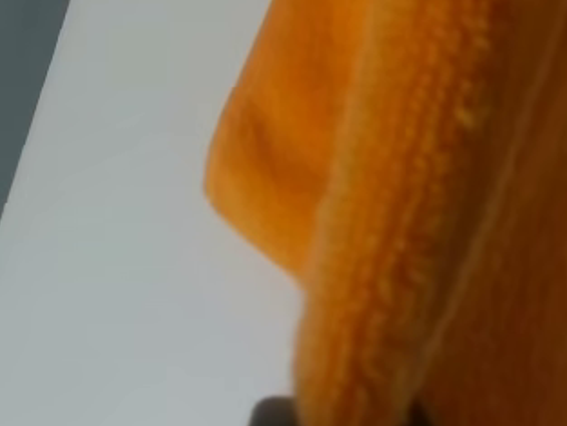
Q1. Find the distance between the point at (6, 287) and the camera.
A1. around 0.43 meters

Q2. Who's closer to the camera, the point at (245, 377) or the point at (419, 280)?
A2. the point at (419, 280)

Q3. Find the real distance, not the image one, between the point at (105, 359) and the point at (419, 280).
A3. around 0.31 meters

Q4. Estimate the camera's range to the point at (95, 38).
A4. around 0.40 meters

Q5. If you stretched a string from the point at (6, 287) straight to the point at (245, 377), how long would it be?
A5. around 0.13 meters

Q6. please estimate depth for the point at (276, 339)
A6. around 0.34 meters

